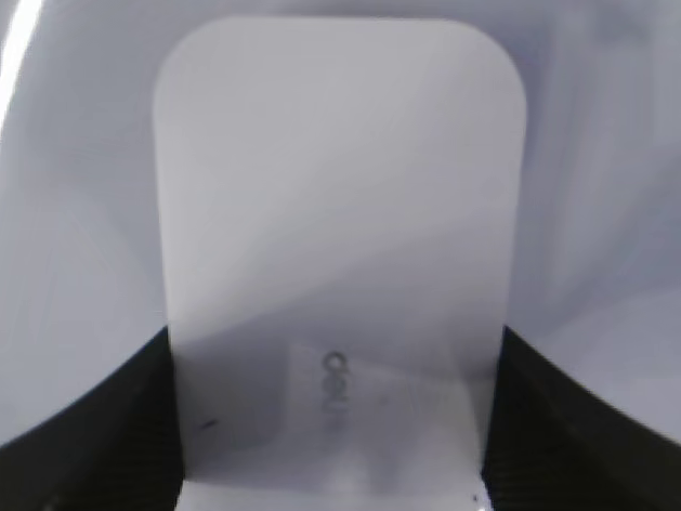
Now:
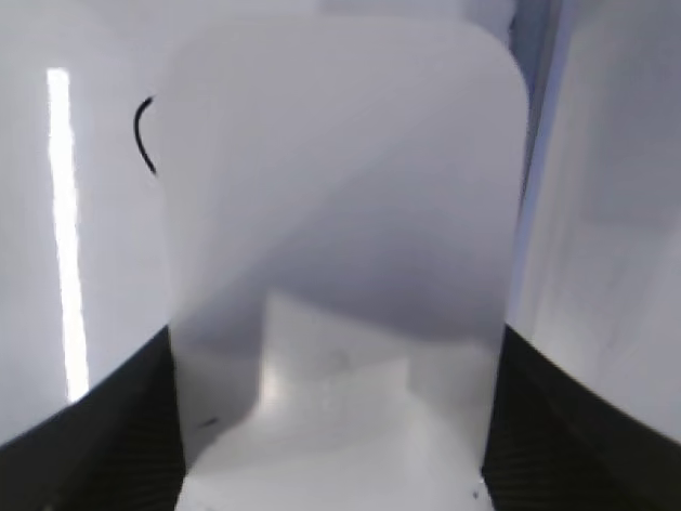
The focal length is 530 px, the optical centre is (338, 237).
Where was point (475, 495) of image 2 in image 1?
moved
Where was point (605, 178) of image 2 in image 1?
out of view
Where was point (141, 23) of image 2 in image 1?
out of view
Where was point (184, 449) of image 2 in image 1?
moved
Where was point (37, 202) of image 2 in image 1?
out of view
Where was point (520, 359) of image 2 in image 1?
on the gripper
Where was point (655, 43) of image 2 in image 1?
out of view
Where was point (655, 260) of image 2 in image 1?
out of view
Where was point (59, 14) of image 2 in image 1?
out of view
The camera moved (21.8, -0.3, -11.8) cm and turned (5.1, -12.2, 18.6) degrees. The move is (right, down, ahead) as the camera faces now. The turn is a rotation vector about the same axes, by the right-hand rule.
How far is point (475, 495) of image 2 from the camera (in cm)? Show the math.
Same point in image 1: it moved, so can't triangulate
Depth by eye ≈ 10.9 cm
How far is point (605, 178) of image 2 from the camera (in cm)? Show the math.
Same point in image 1: out of view, so can't triangulate
Depth by eye ≈ 18.4 cm
